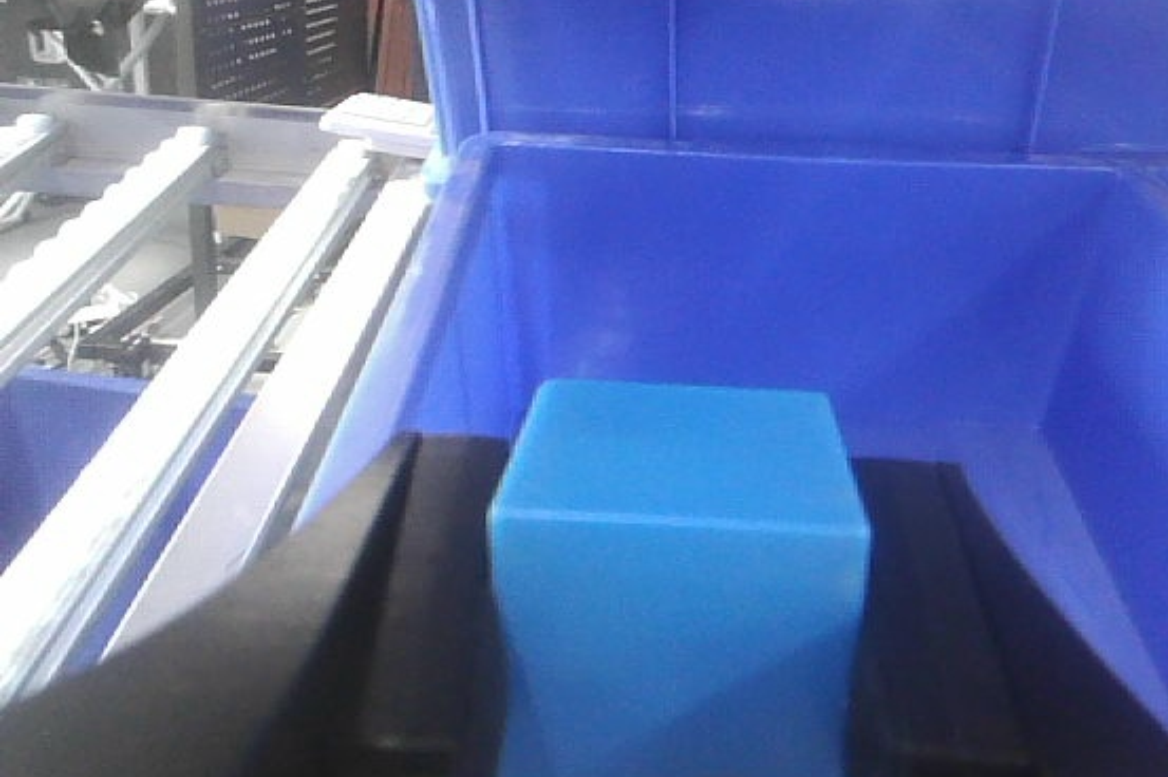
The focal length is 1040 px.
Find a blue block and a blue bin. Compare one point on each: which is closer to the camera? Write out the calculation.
Blue block: at (676, 609), depth: about 9.7 cm
Blue bin: at (890, 292), depth: about 55.9 cm
Compare the depths: 9.7 < 55.9
Closer to the camera: blue block
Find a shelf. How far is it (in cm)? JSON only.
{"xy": [256, 153], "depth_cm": 97.6}
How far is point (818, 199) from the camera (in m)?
0.532
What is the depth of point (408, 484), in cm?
10.6
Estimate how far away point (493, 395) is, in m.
0.508
